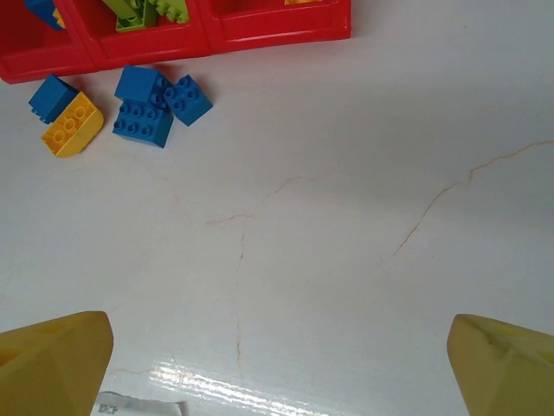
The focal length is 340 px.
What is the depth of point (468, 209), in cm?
25.2
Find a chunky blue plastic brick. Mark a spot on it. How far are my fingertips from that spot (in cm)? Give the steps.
Where the fingertips would meet: at (280, 329), depth ~ 9.4 cm
Chunky blue plastic brick: at (189, 104), depth ~ 30.5 cm
Forward = object depth - fingertip depth = 30.5 - 9.4 = 21.1 cm
Right of the fingertips ~ -7.9 cm
Down from the fingertips ~ -12.7 cm
Total distance = sqrt(forward**2 + right**2 + down**2) = sqrt(21.1**2 + (-7.9)**2 + (-12.7)**2) = 25.9 cm
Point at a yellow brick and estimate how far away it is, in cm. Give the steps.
Location: (78, 125)
Edge pixels: (53, 153), (93, 106)
Span in the image = sqrt((93 - 53)**2 + (153 - 106)**2) = 62 px
Real span ~ 6.3 cm
Distance from the camera = focal length * real span / span in the image = 340 * 6.3 / 62 = 34.5 cm
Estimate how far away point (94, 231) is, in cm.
33.1
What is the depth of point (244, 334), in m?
0.28
